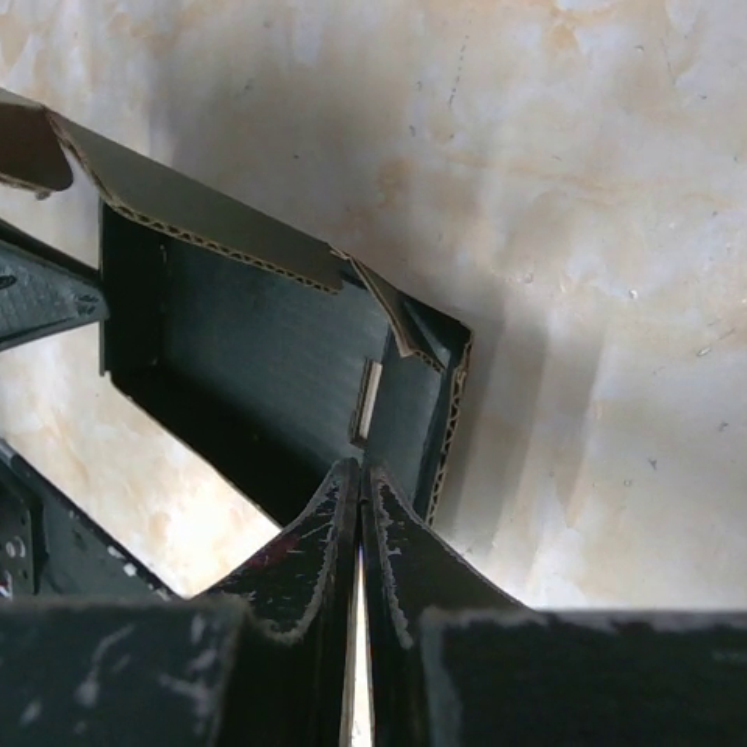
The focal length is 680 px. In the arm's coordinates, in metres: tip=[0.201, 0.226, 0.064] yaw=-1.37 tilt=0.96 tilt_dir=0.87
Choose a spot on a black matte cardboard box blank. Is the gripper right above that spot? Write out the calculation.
Black matte cardboard box blank: at (290, 364)
Where the gripper would land: (492, 426)
Offset right in the picture ≈ -0.080 m
Offset up in the picture ≈ 0.009 m
Picture right, in the arm's axes = (cos(yaw), sin(yaw)) = (cos(-1.37), sin(-1.37)) = (0.199, -0.980)
Picture up, in the arm's axes = (-sin(yaw), cos(yaw)) = (0.980, 0.199)
Move = offset right · picture right + offset up · picture up = -0.080 · (0.199, -0.980) + 0.009 · (0.980, 0.199) = (-0.007, 0.080) m
New position = tip + move = (0.201, 0.226) + (-0.007, 0.080) = (0.194, 0.306) m
Distance to move = √((-0.007)² + 0.080²) = 0.080 m
Lined up (within 0.02 m)? 0.080 ≥ 0.02, so no
